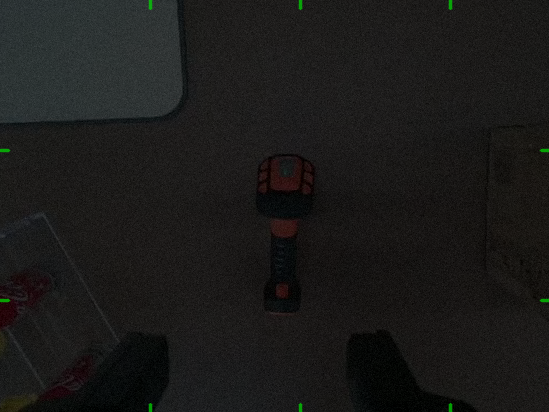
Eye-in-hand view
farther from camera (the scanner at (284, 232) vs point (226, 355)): point (226, 355)
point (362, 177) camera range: 558 millimetres
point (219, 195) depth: 572 millimetres
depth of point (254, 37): 534 millimetres
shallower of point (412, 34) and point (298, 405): point (412, 34)
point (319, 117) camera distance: 547 millimetres
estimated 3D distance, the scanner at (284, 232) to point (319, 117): 162 millimetres
